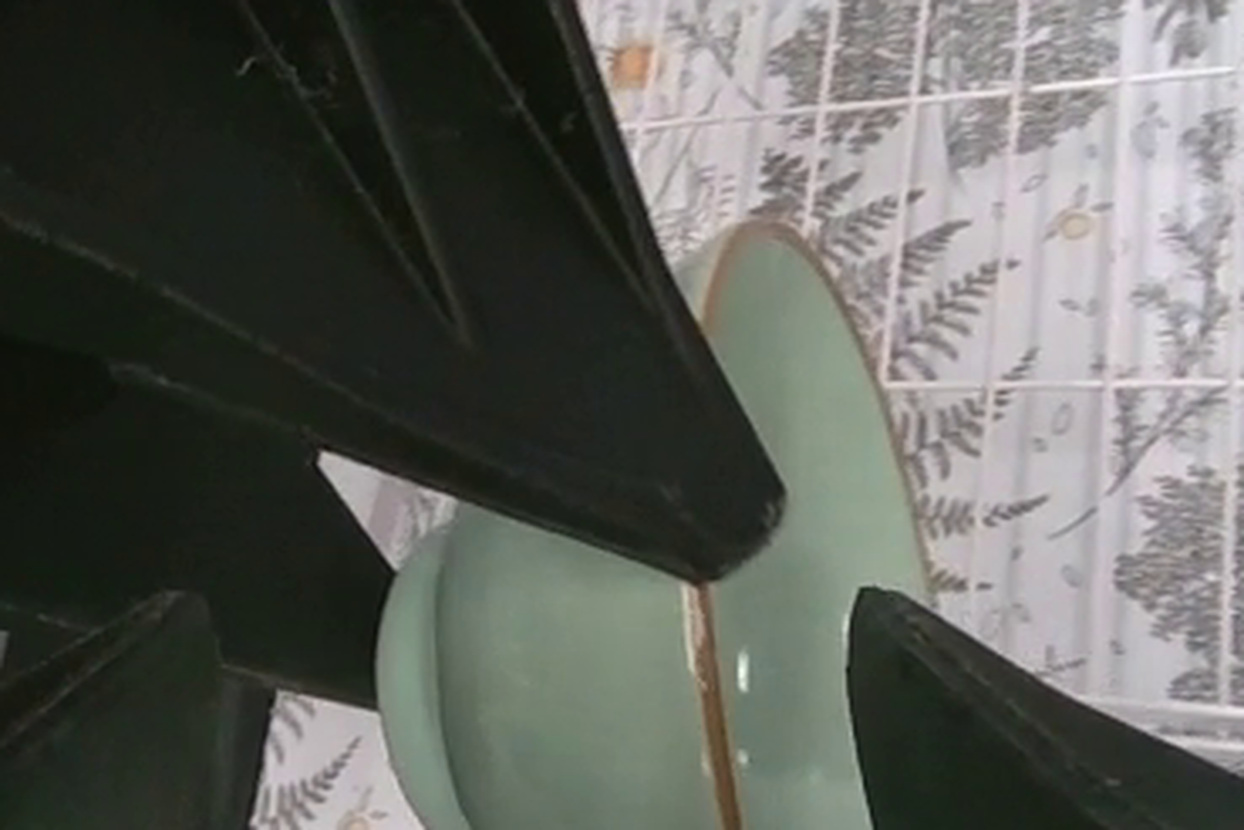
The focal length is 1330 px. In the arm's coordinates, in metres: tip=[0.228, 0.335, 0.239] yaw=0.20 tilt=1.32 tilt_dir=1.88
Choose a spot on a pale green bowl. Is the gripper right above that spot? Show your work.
Pale green bowl: pixel (625, 740)
Spot straight below the gripper: (528, 623)
Error right in the image ≈ 0.013 m
Error up in the image ≈ -0.015 m
Image right, in the arm's axes = (cos(yaw), sin(yaw)) = (cos(0.20), sin(0.20)) = (0.980, 0.199)
Image up, in the arm's axes = (-sin(yaw), cos(yaw)) = (-0.199, 0.980)
Move = error right × image right + error up × image up = 0.013 × (0.980, 0.199) + (-0.015) × (-0.199, 0.980) = (0.016, -0.012) m
Goal = tip + move = (0.228, 0.335) + (0.016, -0.012) = (0.244, 0.323) m
Length of the move = √(0.016² + (-0.012)²) = 0.02000 m
Lined up (within 0.02 m)? 0.02000 ≥ 0.02, so no
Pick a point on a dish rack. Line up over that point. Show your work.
Dish rack: pixel (1232, 301)
Spot straight below the gripper: (528, 623)
Error right in the image ≈ 0.108 m
Error up in the image ≈ 0.137 m
Image right, in the arm's axes = (cos(yaw), sin(yaw)) = (cos(0.20), sin(0.20)) = (0.980, 0.199)
Image up, in the arm's axes = (-sin(yaw), cos(yaw)) = (-0.199, 0.980)
Move = error right × image right + error up × image up = 0.108 × (0.980, 0.199) + 0.137 × (-0.199, 0.980) = (0.079, 0.156) m
Goal = tip + move = (0.228, 0.335) + (0.079, 0.156) = (0.307, 0.491) m
Length of the move = √(0.079² + 0.156²) = 0.175 m
Lined up before the move (within 0.02 m)? 0.175 ≥ 0.02, so no
